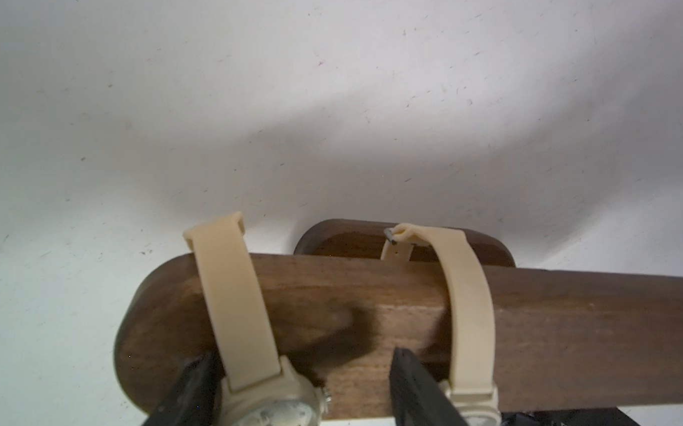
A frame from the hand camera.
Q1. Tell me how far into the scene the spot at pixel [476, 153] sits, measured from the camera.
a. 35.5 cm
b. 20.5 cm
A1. b.

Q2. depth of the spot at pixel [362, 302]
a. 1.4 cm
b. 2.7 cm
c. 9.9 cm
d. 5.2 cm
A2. c.

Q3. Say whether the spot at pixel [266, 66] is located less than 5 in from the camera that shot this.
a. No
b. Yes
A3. a.

